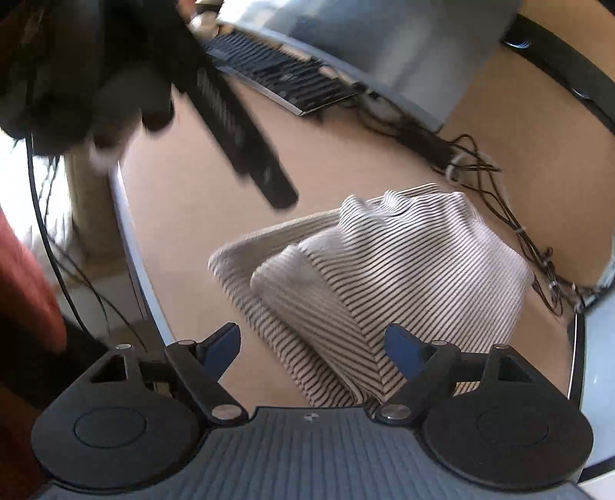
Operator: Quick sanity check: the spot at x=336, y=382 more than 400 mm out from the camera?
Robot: No.
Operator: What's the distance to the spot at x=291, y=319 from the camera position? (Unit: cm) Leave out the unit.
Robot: 19.3
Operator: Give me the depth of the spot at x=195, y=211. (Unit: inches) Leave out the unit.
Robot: 9.9
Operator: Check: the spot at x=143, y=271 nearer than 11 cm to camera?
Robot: No.
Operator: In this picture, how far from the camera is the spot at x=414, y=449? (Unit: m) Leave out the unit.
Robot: 0.044
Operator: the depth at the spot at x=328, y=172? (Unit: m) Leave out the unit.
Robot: 0.377
